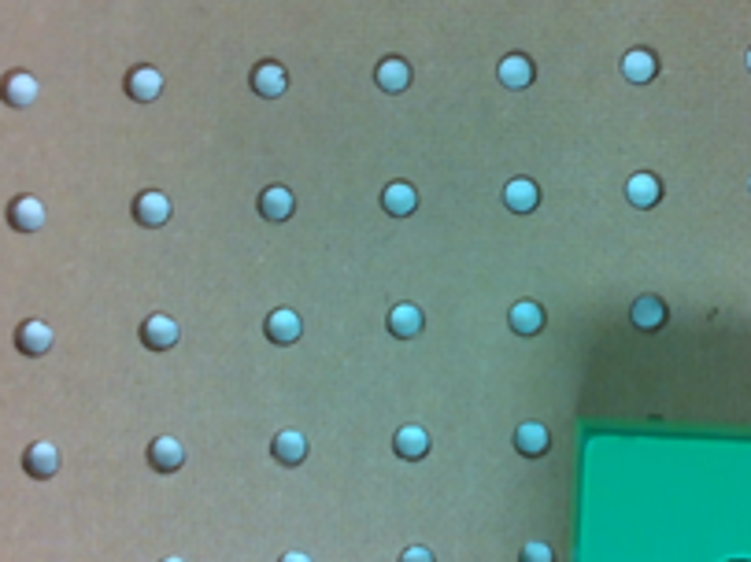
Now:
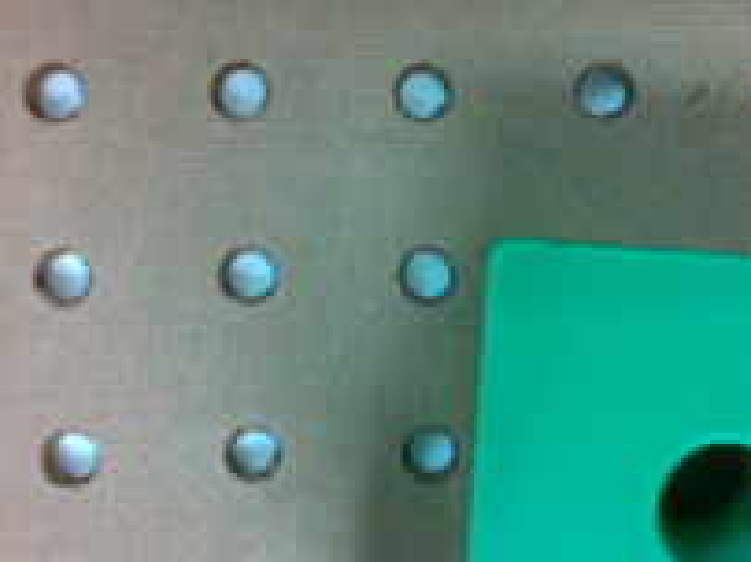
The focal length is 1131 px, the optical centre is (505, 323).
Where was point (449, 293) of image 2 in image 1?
[547, 450]
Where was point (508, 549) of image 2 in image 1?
out of view
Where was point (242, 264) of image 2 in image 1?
[406, 434]
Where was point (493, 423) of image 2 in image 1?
[590, 552]
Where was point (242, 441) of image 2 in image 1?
[408, 554]
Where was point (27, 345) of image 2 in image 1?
[265, 494]
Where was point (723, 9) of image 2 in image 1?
[727, 257]
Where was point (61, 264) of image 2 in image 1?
[285, 437]
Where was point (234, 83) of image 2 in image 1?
[400, 313]
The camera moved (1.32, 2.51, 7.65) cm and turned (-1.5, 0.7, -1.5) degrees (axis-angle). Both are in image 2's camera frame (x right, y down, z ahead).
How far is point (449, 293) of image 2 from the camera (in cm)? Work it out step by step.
Same point in image 1: (547, 450)
Lens distortion: small
Corrected for the turn = (547, 450) rotated by (1.5, -0.7, 1.5) degrees = (530, 421)
Parallax in y = 421 - 293 = 128 px
Pixels from centre = 421 - 323 = 98 px
Depth = (focal length * move down - pixels from centre * move ahead) / parallax = (1131 * 2.51 - 98 * 7.65) / 128 = (2838.81 - 749.7) / 128 = 2089.11 / 128 = 16.3 cm
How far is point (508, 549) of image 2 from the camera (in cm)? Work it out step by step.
Same point in image 1: out of view, so can't triangulate
Depth ~ 13.1 cm
